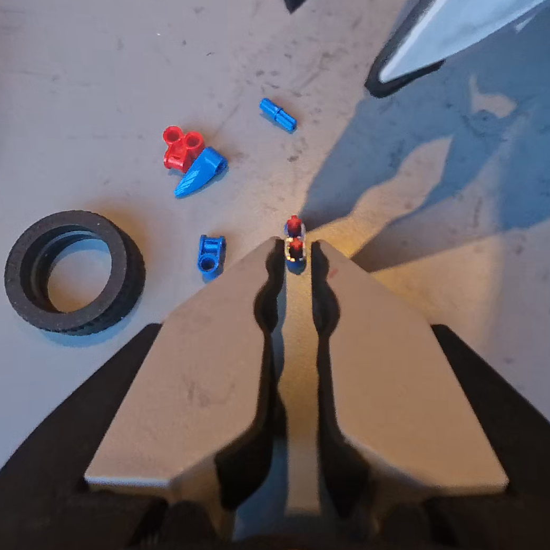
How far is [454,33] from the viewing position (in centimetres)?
8.2

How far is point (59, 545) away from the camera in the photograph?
58 millimetres

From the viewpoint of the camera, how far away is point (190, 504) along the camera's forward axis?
2.38 inches

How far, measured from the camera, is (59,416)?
0.08m

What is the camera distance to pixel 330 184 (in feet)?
0.53

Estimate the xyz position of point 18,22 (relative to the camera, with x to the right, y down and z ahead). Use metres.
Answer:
(-0.110, -0.108, 0.193)

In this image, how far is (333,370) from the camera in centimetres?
8.3

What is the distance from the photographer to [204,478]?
66mm

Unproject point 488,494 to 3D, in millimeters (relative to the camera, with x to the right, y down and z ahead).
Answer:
(32, 33, 60)

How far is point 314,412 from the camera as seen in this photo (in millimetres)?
140

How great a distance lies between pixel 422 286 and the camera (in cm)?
14.7

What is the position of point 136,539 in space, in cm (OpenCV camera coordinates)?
(-1.9, 3.6, 5.8)
